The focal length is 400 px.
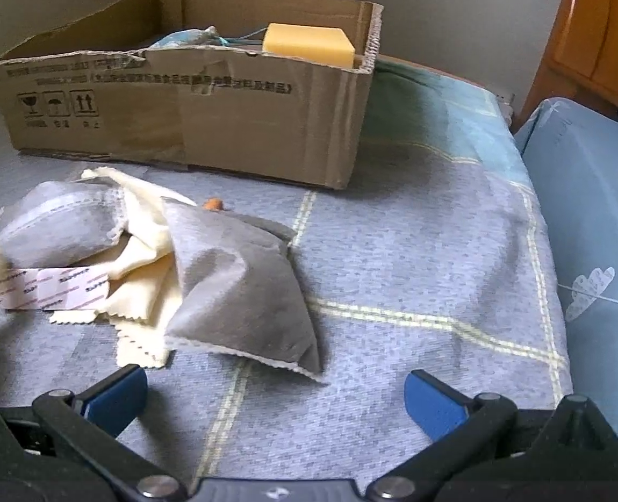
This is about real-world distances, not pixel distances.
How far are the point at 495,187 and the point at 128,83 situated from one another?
24.6 cm

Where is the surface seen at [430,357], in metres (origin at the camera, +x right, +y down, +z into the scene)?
(0.053, 0.045, 0.163)

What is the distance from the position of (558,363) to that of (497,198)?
12.1cm

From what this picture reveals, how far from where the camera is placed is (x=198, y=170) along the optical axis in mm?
239

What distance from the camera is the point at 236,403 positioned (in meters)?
0.14

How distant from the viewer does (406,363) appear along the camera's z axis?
0.525 ft

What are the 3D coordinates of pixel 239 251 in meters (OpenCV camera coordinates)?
(-0.026, 0.000, 0.149)

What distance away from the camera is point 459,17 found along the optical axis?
3.024 ft

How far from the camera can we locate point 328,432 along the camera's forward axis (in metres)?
0.14

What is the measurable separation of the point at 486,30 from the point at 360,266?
1.08 m

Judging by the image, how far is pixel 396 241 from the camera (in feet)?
0.70

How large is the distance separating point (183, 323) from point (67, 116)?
0.596 ft

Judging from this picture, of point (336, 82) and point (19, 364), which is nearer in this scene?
point (19, 364)

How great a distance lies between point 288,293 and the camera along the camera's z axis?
15.6 cm

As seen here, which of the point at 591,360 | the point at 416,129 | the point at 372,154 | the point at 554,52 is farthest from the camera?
the point at 554,52

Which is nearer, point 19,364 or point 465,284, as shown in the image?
point 19,364

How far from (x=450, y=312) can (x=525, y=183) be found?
17.2 centimetres

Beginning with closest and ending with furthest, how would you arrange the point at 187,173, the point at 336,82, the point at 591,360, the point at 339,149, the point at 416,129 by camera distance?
the point at 336,82 → the point at 339,149 → the point at 187,173 → the point at 416,129 → the point at 591,360

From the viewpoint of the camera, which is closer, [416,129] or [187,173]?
[187,173]

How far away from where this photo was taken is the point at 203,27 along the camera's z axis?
389mm

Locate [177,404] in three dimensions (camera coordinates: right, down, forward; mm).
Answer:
(-51, 59, 141)

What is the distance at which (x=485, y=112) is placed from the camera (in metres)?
0.37

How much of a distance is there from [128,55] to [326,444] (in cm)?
21.0
